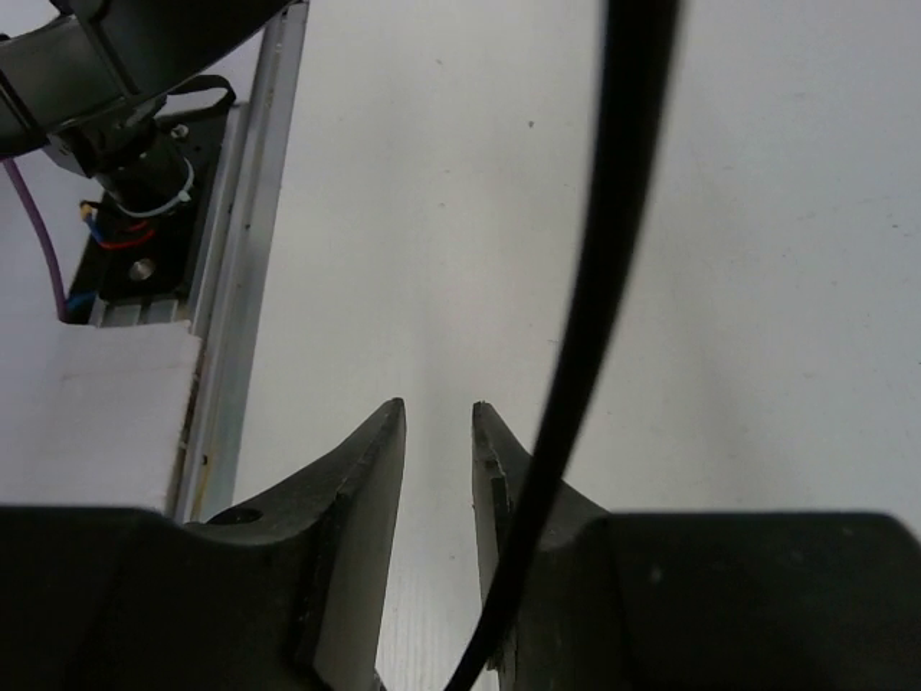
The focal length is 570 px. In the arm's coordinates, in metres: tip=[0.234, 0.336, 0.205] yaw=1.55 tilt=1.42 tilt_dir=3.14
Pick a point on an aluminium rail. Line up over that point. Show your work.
Aluminium rail: pixel (243, 259)
Going straight down, the gripper lands at: (488, 556)
Error right in the picture ≈ -0.185 m
Error up in the picture ≈ 0.221 m
Picture right, in the arm's axes = (cos(yaw), sin(yaw)) = (cos(1.55), sin(1.55)) = (0.021, 1.000)
Picture up, in the arm's axes = (-sin(yaw), cos(yaw)) = (-1.000, 0.021)
Move = error right × picture right + error up × picture up = -0.185 × (0.021, 1.000) + 0.221 × (-1.000, 0.021) = (-0.225, -0.180) m
New position = tip + move = (0.234, 0.336) + (-0.225, -0.180) = (0.009, 0.156) m
Distance to move = √((-0.225)² + (-0.180)²) = 0.288 m
Lined up before moving (within 0.02 m)? 0.288 ≥ 0.02, so no
